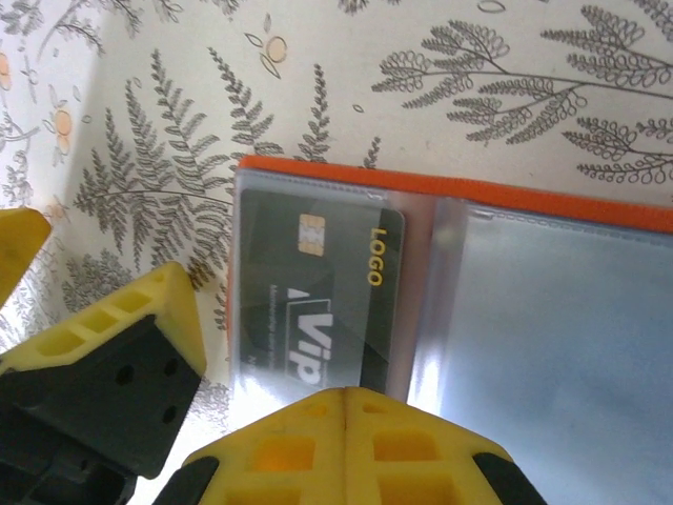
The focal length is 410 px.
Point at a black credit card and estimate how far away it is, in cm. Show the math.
Location: (319, 265)
Opposite edges: (302, 383), (323, 200)
Span in pixels = sqrt((323 - 302)^2 + (383 - 200)^2) = 184 px
Actual span ≈ 5.5 cm
Distance = focal length * actual span / span in pixels = 410 * 5.5 / 184 = 12.3 cm
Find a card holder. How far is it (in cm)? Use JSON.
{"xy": [531, 328], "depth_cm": 10.0}
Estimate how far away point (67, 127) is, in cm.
18.7
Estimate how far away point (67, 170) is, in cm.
19.3
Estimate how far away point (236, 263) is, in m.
0.14
